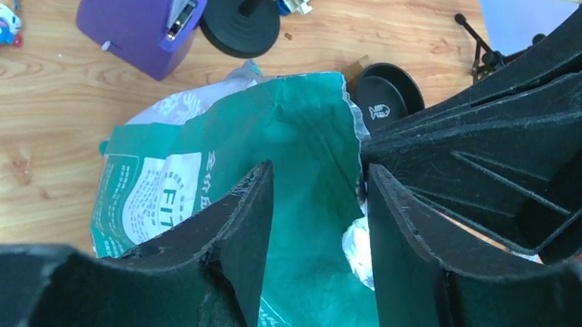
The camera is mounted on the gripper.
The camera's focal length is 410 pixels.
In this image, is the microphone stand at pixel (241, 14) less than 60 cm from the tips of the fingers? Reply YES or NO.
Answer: YES
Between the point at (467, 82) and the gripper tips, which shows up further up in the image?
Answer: the point at (467, 82)
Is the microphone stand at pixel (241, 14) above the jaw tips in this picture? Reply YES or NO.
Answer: YES
